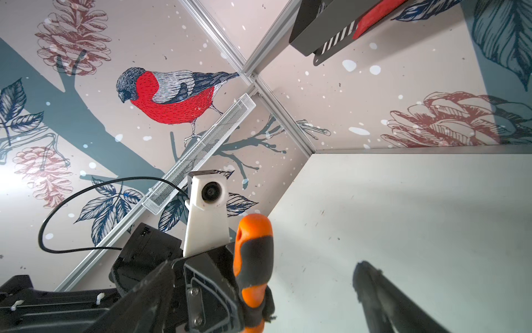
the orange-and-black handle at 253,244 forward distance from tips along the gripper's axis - 12 mm
